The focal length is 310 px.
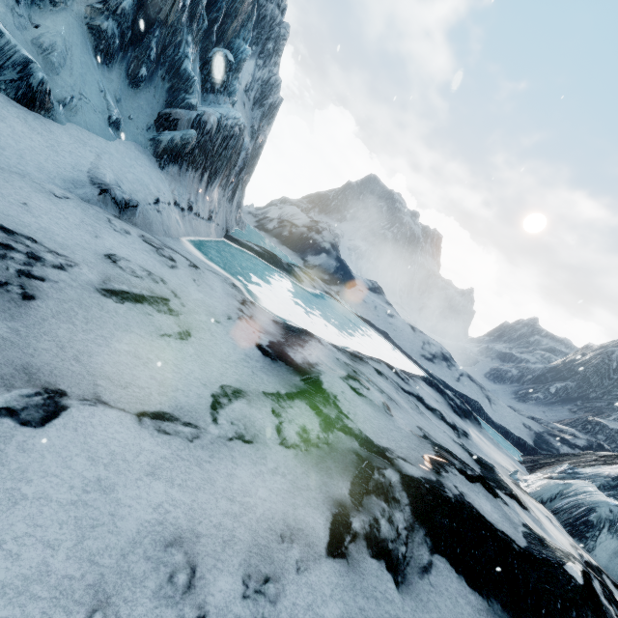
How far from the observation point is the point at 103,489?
256cm

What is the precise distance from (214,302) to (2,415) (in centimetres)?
552

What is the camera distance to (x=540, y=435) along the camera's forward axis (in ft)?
104

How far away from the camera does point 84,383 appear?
3.28m

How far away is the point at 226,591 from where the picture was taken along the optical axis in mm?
2504

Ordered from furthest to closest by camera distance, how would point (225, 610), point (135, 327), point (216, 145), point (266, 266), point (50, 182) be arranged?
point (266, 266) → point (216, 145) → point (50, 182) → point (135, 327) → point (225, 610)

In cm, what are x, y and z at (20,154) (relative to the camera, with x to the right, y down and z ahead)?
(-636, -342, 682)

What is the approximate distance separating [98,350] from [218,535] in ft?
8.55

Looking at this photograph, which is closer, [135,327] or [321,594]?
[321,594]

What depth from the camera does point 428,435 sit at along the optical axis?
8.21 metres

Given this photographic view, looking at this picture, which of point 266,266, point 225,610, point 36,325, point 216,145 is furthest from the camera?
point 266,266

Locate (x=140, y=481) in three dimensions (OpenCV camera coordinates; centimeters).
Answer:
(-153, 157, 281)

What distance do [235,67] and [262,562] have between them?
20.6 metres

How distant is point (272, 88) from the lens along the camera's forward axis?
2703 cm

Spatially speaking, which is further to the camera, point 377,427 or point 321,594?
point 377,427

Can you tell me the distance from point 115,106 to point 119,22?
258 cm

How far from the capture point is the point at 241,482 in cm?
355

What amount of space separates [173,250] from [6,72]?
538 centimetres

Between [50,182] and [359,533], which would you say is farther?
[50,182]

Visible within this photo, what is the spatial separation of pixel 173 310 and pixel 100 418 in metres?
3.17

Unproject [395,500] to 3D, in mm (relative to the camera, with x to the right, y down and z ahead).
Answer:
(1290, 2862, 4613)

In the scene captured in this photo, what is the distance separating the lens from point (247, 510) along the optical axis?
3.28 m

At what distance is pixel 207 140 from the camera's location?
47.6ft
